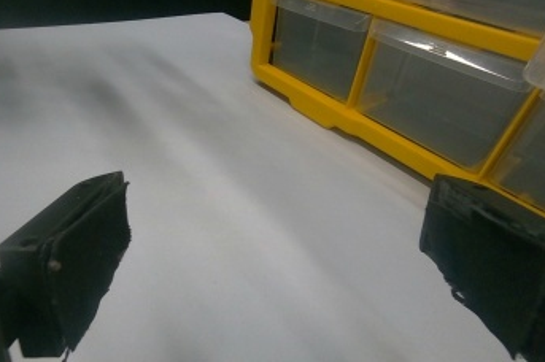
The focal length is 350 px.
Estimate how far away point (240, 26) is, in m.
0.598
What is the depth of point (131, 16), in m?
0.583
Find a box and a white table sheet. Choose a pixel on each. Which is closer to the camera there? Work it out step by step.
Box: at (320, 32), depth: about 32.1 cm
White table sheet: at (275, 270), depth: about 20.0 cm
Compare the depths: 20.0 < 32.1
Closer to the camera: white table sheet
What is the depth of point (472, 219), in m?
0.073
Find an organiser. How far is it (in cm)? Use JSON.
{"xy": [517, 5], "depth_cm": 20.3}
